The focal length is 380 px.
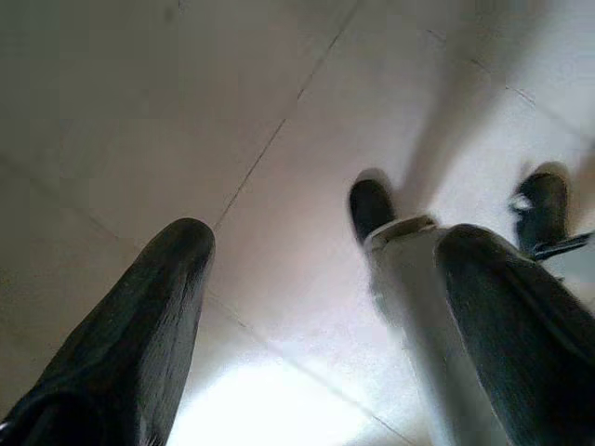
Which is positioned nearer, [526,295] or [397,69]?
[526,295]

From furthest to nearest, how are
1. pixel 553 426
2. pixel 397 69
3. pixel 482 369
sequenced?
pixel 397 69 → pixel 482 369 → pixel 553 426

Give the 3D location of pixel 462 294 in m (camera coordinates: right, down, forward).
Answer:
(0.038, 0.018, 0.089)

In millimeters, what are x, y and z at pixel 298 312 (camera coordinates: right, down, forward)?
(-3, 158, 648)

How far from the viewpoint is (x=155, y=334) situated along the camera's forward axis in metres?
0.063

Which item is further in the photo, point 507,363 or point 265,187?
point 265,187

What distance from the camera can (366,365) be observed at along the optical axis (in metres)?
0.659

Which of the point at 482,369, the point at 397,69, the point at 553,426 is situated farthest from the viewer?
the point at 397,69

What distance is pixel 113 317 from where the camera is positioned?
0.205 ft

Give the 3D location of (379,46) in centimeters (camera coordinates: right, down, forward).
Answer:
(12.0, -26.4, 57.3)

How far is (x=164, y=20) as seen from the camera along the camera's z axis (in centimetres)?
60.5

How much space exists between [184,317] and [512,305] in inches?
2.57

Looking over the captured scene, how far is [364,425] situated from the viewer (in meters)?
0.677

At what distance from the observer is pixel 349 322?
64.7cm

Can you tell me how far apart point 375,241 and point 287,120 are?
308 mm

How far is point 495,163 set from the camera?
1.931ft

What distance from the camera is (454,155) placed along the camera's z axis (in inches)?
23.20

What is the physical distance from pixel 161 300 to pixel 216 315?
2.049 ft

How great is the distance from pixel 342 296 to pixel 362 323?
60 millimetres

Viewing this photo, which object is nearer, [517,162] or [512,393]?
[512,393]

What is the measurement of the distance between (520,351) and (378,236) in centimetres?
29.5

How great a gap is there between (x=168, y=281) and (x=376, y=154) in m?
0.553

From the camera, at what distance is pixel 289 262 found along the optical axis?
2.074 feet
